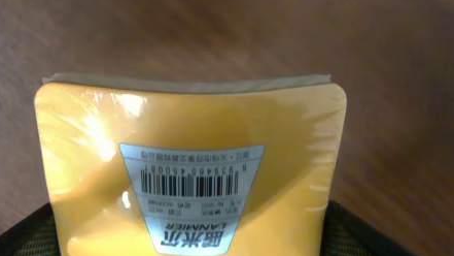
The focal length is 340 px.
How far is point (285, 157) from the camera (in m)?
0.084
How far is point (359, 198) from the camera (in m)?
0.178
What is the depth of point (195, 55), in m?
0.155
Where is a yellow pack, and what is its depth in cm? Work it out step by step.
Pixel: (188, 165)
Opposite edges: (46, 179), (330, 180)
Size in the image = sqrt((330 - 46)**2 + (180 - 179)**2) = 284 px
Actual size ~ 7.5 cm
Depth = focal length * actual size / size in the image = 340 * 7.5 / 284 = 9.0 cm
